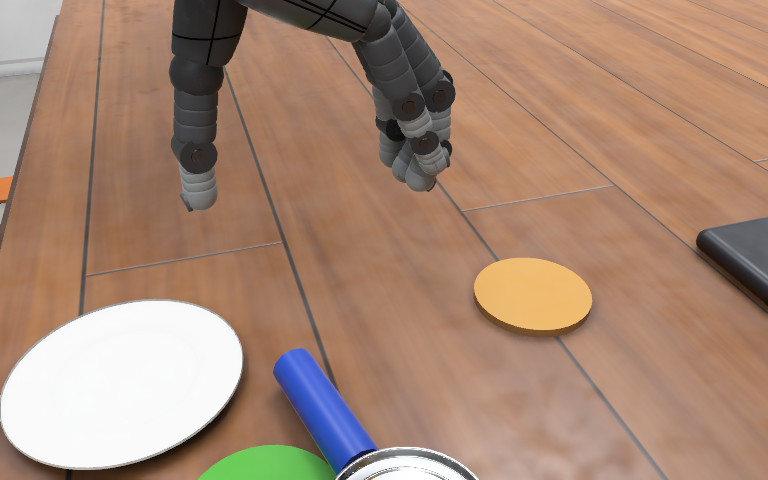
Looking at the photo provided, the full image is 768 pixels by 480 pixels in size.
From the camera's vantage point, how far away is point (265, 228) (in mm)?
528

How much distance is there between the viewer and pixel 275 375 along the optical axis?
0.38 m

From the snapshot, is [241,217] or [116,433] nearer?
[116,433]

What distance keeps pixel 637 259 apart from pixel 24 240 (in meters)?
0.45

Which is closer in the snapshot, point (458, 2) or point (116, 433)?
point (116, 433)

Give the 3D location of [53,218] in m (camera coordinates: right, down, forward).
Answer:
(-0.257, -0.017, 0.540)

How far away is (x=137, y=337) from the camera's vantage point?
1.377ft

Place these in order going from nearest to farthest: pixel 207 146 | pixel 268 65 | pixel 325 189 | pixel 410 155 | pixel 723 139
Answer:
1. pixel 207 146
2. pixel 410 155
3. pixel 325 189
4. pixel 723 139
5. pixel 268 65

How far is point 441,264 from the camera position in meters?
0.49

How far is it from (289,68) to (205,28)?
59.4 centimetres

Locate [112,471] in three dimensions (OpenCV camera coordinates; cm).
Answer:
(-13.5, 11.5, 34.6)

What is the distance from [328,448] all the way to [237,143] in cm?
38.3

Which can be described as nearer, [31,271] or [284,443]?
[284,443]

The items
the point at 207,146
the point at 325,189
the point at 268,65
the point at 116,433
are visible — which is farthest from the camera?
the point at 268,65

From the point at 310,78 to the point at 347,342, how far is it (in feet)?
1.45

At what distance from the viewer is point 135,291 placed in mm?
465

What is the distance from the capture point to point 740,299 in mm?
457

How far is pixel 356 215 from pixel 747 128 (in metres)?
0.41

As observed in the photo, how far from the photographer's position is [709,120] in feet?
2.26

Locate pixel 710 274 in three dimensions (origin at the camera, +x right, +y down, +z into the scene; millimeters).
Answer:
(225, 24, 480)

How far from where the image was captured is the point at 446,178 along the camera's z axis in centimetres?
59.3

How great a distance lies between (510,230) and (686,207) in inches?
5.86

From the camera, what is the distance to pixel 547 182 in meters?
0.59
